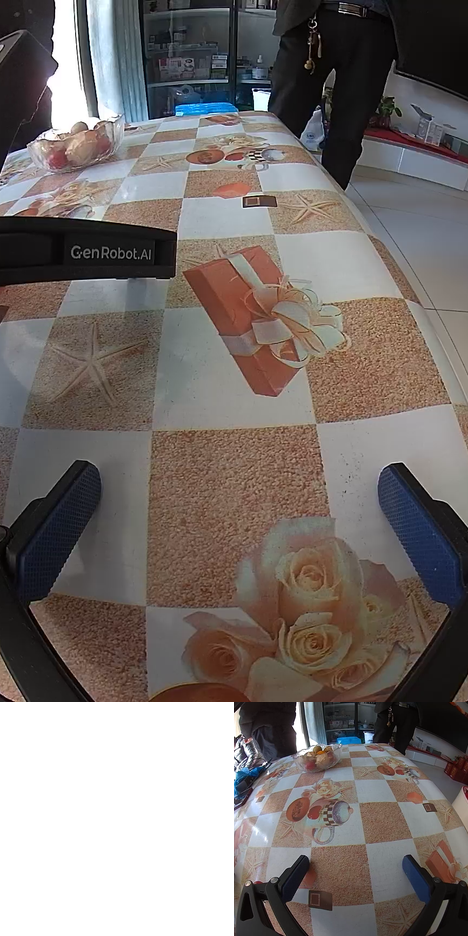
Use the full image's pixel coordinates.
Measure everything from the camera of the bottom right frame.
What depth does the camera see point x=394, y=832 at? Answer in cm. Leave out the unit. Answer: 14.4
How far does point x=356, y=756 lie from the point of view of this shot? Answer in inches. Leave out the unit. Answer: 12.8
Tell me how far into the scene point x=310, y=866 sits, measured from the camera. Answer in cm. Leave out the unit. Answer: 11.8
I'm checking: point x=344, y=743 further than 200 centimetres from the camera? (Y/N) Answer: N
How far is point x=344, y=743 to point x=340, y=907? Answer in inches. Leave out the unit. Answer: 54.7
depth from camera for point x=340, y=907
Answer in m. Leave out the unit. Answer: 0.088
